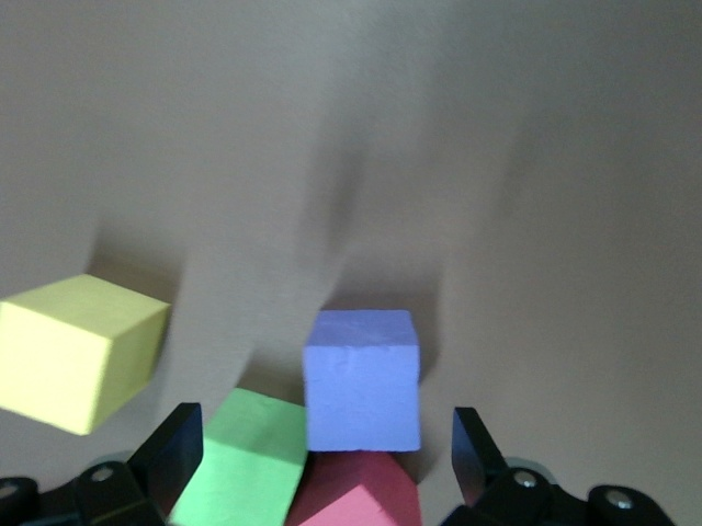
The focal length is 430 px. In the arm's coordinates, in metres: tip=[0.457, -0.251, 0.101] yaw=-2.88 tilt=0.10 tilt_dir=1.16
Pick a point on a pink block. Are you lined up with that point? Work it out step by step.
Pink block: at (352, 488)
Spot straight below the gripper: (340, 371)
Gap right in the image: about 0.004 m
Gap up in the image: about -0.068 m
Image right, in the arm's axes = (cos(yaw), sin(yaw)) = (cos(-2.88), sin(-2.88)) = (-0.966, -0.259)
Image up, in the arm's axes = (-sin(yaw), cos(yaw)) = (0.259, -0.966)
Move = gap right * image right + gap up * image up = 0.004 * (-0.966, -0.259) + (-0.068) * (0.259, -0.966) = (-0.021, 0.065) m
Goal = tip + move = (0.457, -0.251) + (-0.021, 0.065) = (0.436, -0.186) m
Length of the move = sqrt((-0.021)^2 + 0.065^2) = 0.068 m
Lined up (within 0.02 m)? 0.068 >= 0.02, so no
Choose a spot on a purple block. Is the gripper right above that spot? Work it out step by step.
Purple block: at (362, 353)
Spot straight below the gripper: (340, 371)
Gap right in the image: about 0.011 m
Gap up in the image: about 0.010 m
Image right, in the arm's axes = (cos(yaw), sin(yaw)) = (cos(-2.88), sin(-2.88)) = (-0.966, -0.259)
Image up, in the arm's axes = (-sin(yaw), cos(yaw)) = (0.259, -0.966)
Move = gap right * image right + gap up * image up = 0.011 * (-0.966, -0.259) + 0.010 * (0.259, -0.966) = (-0.008, -0.013) m
Goal = tip + move = (0.457, -0.251) + (-0.008, -0.013) = (0.449, -0.264) m
Length of the move = sqrt((-0.008)^2 + (-0.013)^2) = 0.015 m
Lined up (within 0.02 m)? 0.015 < 0.02, so yes
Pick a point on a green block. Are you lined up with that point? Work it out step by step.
Green block: at (245, 481)
Spot straight below the gripper: (340, 371)
Gap right in the image: about -0.054 m
Gap up in the image: about -0.063 m
Image right, in the arm's axes = (cos(yaw), sin(yaw)) = (cos(-2.88), sin(-2.88)) = (-0.966, -0.259)
Image up, in the arm's axes = (-sin(yaw), cos(yaw)) = (0.259, -0.966)
Move = gap right * image right + gap up * image up = -0.054 * (-0.966, -0.259) + (-0.063) * (0.259, -0.966) = (0.036, 0.075) m
Goal = tip + move = (0.457, -0.251) + (0.036, 0.075) = (0.493, -0.176) m
Length of the move = sqrt(0.036^2 + 0.075^2) = 0.083 m
Lined up (within 0.02 m)? 0.083 >= 0.02, so no
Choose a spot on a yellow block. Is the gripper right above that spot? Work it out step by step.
Yellow block: at (81, 334)
Spot straight below the gripper: (340, 371)
Gap right in the image: about -0.131 m
Gap up in the image: about 0.023 m
Image right, in the arm's axes = (cos(yaw), sin(yaw)) = (cos(-2.88), sin(-2.88)) = (-0.966, -0.259)
Image up, in the arm's axes = (-sin(yaw), cos(yaw)) = (0.259, -0.966)
Move = gap right * image right + gap up * image up = -0.131 * (-0.966, -0.259) + 0.023 * (0.259, -0.966) = (0.133, 0.012) m
Goal = tip + move = (0.457, -0.251) + (0.133, 0.012) = (0.590, -0.239) m
Length of the move = sqrt(0.133^2 + 0.012^2) = 0.134 m
Lined up (within 0.02 m)? 0.134 >= 0.02, so no
